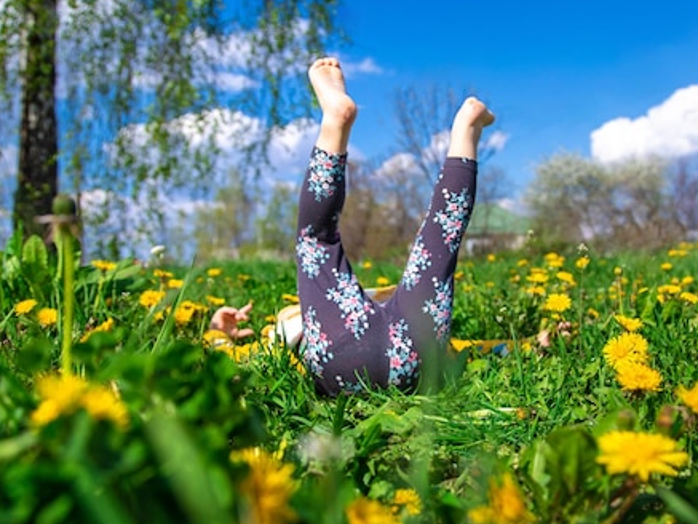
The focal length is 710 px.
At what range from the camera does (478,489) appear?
113cm

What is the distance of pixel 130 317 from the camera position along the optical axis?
246cm

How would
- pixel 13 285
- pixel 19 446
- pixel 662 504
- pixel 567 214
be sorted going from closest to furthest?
pixel 19 446 → pixel 662 504 → pixel 13 285 → pixel 567 214

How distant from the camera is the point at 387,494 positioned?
3.62 feet

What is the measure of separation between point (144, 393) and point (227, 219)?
4141 centimetres

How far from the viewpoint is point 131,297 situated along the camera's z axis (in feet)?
9.41

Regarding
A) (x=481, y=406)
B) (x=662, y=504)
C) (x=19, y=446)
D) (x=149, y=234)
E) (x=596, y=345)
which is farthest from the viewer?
(x=149, y=234)

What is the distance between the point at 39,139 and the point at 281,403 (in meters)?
4.79

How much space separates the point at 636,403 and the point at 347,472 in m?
0.51

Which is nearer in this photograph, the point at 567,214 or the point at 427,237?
the point at 427,237

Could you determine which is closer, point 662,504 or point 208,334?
point 662,504

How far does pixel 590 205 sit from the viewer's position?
3449 centimetres

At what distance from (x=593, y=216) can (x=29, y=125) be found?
104 ft

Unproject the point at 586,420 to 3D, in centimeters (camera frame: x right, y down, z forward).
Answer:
(51, 34, 150)

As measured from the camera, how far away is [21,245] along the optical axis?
2979 millimetres

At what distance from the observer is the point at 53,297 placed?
251 centimetres

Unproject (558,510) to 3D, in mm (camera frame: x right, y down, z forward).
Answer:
(264, 314, 891)

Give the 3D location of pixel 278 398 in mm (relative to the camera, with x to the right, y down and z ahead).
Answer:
(-169, 330, 1725)

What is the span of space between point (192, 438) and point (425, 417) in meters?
0.94

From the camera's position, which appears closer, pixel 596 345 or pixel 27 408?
pixel 27 408

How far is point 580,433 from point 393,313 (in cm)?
111

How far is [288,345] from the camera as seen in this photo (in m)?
2.06

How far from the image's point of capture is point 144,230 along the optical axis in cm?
641
